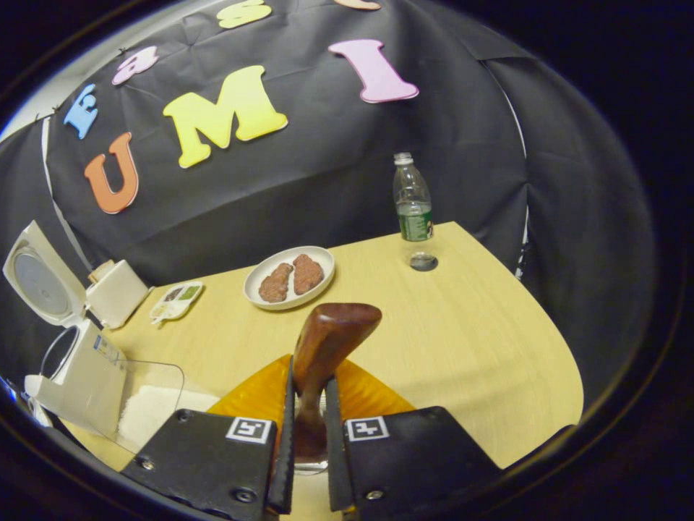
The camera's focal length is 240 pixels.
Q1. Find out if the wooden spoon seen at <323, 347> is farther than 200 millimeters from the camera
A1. No

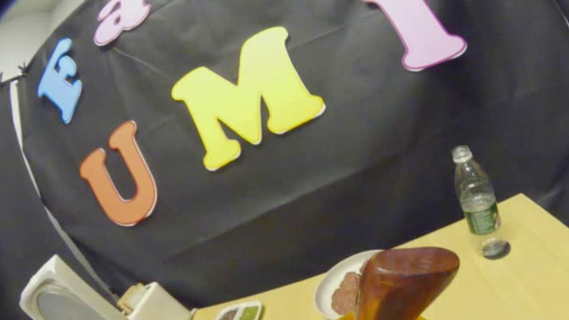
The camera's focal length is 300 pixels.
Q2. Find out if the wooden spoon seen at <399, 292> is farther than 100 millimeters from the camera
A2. No

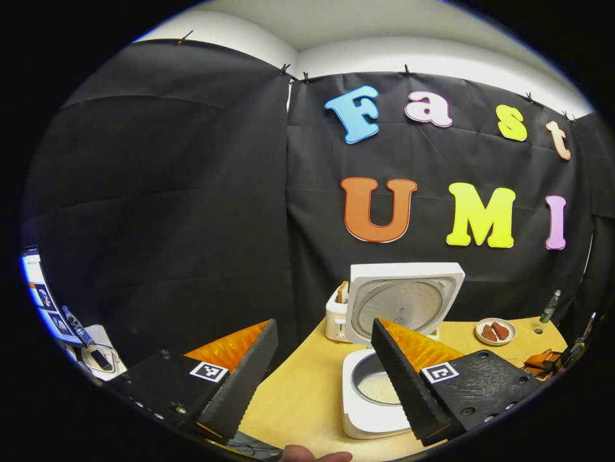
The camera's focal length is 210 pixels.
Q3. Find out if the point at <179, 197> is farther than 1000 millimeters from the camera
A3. No

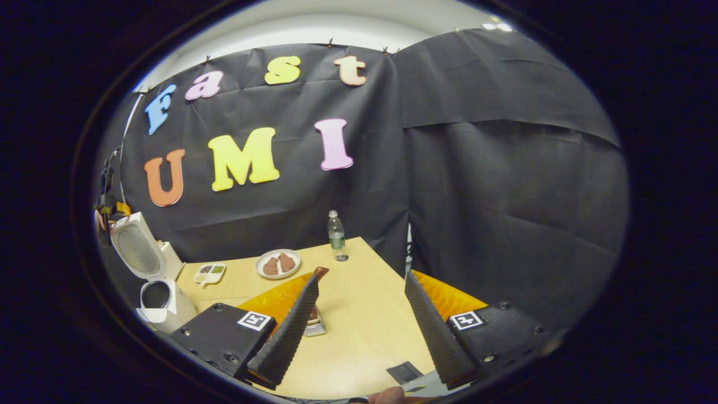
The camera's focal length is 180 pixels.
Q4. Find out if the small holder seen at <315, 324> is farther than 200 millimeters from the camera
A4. Yes

